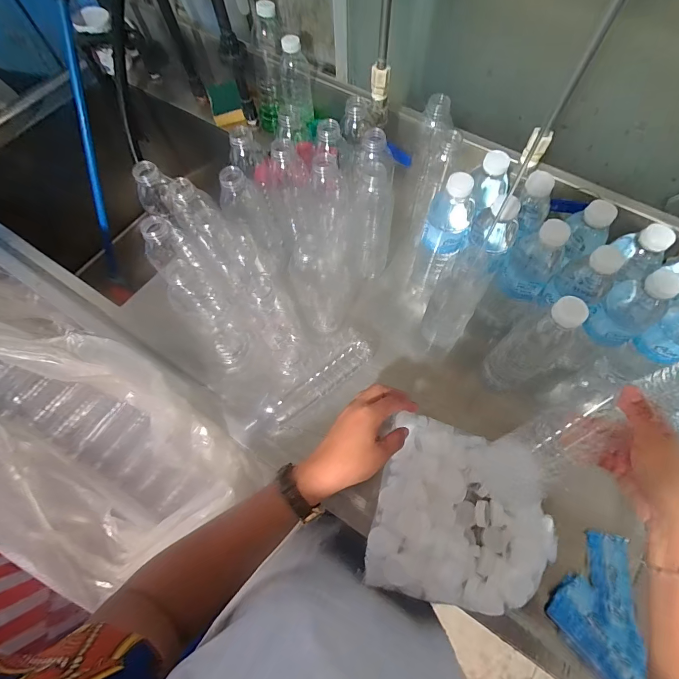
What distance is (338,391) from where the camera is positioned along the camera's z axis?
0.550m

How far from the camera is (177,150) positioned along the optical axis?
1045mm

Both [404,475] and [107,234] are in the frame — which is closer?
[404,475]

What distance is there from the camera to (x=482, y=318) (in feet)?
1.895

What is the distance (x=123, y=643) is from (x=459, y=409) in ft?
1.486

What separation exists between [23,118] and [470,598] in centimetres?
132.0

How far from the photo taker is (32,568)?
0.614m

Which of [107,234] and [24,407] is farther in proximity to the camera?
[107,234]

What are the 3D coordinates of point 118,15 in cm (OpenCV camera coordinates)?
(-48.5, -71.6, 80.8)

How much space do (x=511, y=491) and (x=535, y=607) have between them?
13.8 cm

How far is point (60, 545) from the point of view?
661 mm

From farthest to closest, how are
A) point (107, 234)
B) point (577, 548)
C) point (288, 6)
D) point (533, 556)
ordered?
point (107, 234)
point (288, 6)
point (577, 548)
point (533, 556)

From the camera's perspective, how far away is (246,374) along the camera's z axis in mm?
594

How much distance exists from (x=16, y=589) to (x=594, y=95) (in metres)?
1.437

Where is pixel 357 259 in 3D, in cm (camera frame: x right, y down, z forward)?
(3.2, -13.4, 59.8)

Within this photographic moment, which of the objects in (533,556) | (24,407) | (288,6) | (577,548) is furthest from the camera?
(24,407)

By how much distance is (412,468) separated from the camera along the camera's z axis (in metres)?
0.452

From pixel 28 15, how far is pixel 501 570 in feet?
4.732

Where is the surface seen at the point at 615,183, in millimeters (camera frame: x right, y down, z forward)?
(478, -269, 597)

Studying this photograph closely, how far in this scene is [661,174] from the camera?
544 mm

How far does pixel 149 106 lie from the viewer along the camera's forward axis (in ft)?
3.021

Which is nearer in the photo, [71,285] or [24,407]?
[71,285]

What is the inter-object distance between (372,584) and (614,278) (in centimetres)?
46.3
